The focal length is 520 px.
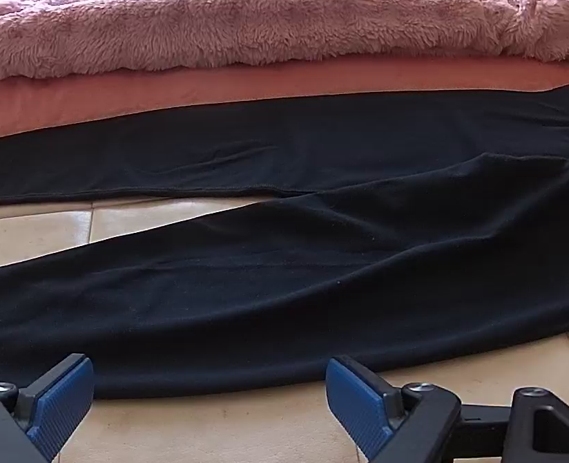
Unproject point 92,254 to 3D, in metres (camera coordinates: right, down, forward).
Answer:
(-0.162, 0.020, 0.421)

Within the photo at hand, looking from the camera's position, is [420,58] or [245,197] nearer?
[245,197]

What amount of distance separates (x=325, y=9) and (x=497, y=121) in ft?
0.866

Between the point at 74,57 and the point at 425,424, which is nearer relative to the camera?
the point at 425,424

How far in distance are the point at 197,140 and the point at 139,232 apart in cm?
15.0

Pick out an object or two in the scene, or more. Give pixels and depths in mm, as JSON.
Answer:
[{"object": "cream mattress", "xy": [207, 443], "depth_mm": 316}]

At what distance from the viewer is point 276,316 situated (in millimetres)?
383

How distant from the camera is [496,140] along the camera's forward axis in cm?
55.9

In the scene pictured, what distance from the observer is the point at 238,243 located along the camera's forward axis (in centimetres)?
44.3

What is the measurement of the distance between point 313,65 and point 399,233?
302 mm

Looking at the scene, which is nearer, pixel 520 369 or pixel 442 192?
pixel 520 369

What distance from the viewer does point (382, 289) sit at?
0.407 metres

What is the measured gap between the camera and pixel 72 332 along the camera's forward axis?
1.186 feet

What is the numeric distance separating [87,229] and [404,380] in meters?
0.303

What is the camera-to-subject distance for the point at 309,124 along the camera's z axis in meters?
0.571

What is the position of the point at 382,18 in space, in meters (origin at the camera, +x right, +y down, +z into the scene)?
(0.140, -0.287, 0.660)

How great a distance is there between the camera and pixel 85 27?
0.571m

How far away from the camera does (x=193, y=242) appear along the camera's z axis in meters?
0.441
